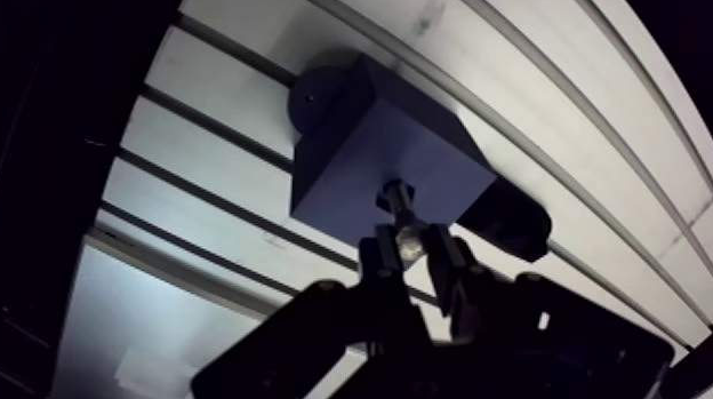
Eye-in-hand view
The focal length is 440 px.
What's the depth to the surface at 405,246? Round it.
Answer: Around 18 centimeters.
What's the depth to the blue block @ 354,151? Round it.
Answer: Around 20 centimeters.
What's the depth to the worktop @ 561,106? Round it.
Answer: Around 27 centimeters.
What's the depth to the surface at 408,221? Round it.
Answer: Around 18 centimeters.
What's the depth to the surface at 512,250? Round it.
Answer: Around 29 centimeters.
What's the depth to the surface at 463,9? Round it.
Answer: Around 23 centimeters.
